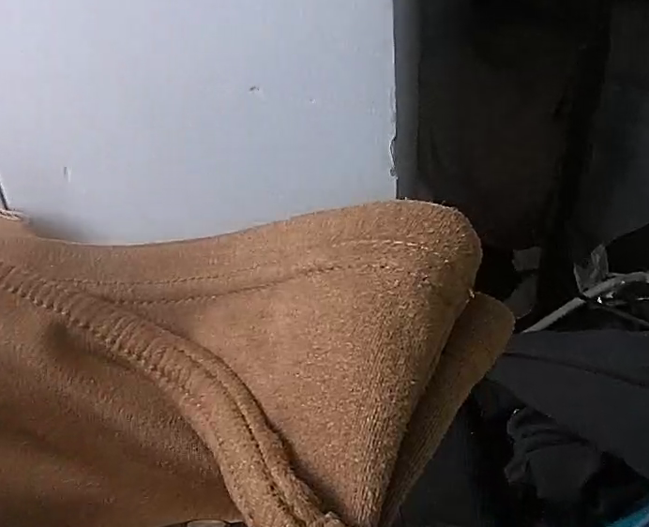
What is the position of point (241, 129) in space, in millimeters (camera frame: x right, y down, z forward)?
(-41, -66, 342)

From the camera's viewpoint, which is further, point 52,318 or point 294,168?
point 294,168

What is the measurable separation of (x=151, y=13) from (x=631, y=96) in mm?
348

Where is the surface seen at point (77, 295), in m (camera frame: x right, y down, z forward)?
(-0.059, 0.007, 0.161)

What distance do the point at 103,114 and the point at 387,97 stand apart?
0.147 m

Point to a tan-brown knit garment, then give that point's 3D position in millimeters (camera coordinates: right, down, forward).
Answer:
[37,389], at (-69, 29, 156)

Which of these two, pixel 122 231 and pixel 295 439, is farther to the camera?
pixel 122 231

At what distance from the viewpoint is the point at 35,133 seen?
36.3 centimetres

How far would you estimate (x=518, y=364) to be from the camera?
33.3 cm

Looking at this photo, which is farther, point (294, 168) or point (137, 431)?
point (294, 168)

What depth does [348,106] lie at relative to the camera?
0.324 m

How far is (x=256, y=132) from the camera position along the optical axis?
34.2cm

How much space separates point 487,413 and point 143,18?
26.1 centimetres

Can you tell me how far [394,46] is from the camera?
0.303 m

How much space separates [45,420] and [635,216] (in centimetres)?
45.4

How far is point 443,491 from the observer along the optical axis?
0.315 m

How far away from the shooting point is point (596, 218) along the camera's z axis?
505 millimetres

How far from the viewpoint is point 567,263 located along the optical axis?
49.1 centimetres
